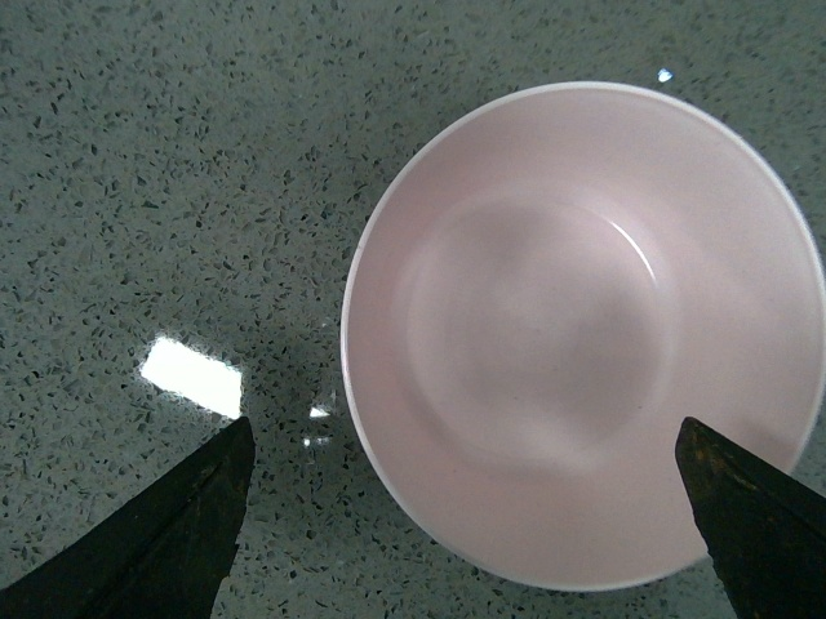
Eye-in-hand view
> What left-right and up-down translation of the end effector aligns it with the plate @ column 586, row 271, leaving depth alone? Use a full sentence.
Lining up the fingers on the plate means moving them 4.7cm to the right and 0.0cm up.
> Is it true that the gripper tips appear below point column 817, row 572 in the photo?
No.
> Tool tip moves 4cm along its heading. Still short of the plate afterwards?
yes
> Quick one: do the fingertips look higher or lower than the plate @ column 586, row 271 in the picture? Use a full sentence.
The fingertips are lower in the picture.
